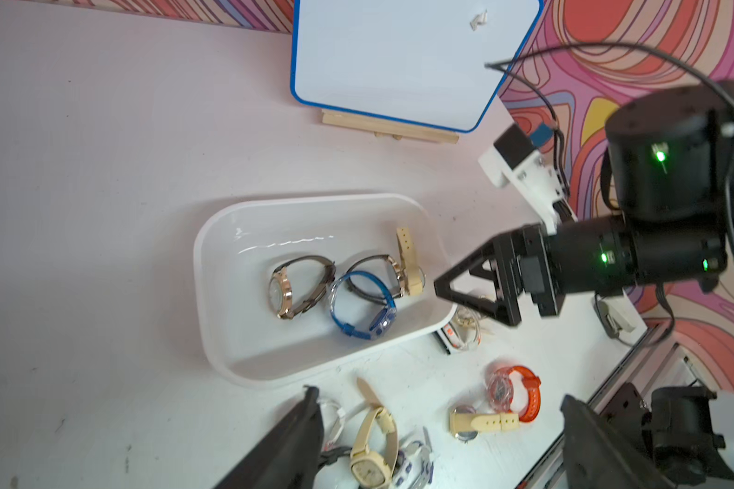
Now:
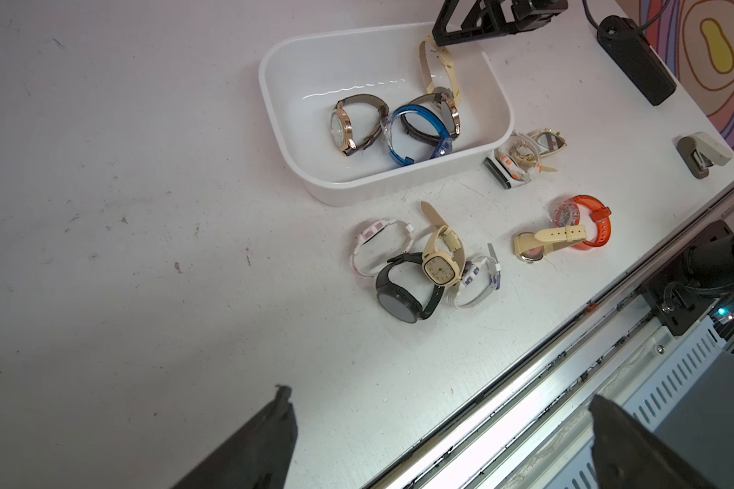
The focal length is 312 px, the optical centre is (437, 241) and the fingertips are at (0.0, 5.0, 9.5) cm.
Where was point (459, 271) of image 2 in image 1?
[389, 474]
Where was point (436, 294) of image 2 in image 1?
out of view
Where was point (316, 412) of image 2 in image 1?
out of view
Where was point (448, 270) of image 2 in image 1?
[378, 473]
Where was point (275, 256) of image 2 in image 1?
[167, 455]
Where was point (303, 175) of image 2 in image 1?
[224, 371]
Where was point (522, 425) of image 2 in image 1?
out of view
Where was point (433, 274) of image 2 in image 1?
[361, 475]
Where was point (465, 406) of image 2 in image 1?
out of view
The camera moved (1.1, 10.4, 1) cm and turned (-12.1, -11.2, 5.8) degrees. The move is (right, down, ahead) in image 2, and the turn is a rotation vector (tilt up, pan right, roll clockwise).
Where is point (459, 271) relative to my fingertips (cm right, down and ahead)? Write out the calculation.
Same point in image 1: (389, 474)
Lens distortion: small, but non-square pixels can throw off triangulation
Depth by eye ≈ 30.0 cm
Right of the camera ≈ 2.0 cm
Down from the camera ≈ 2.7 cm
Offset = (right, down, depth) - fingertips = (2.0, 2.7, 30.0) - (0.0, 5.0, 9.5) = (2.0, -2.3, 20.5) cm
Would closing now pinch that exact spot? no
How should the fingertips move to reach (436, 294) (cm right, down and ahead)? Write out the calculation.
Same point in image 1: out of view, so can't triangulate
Depth by eye ≈ 31.3 cm
Right of the camera ≈ -0.2 cm
Down from the camera ≈ 4.9 cm
Offset = (right, down, depth) - fingertips = (-0.2, 4.9, 31.3) - (0.0, 5.0, 9.5) = (-0.2, -0.1, 21.8) cm
Would closing now pinch that exact spot? no
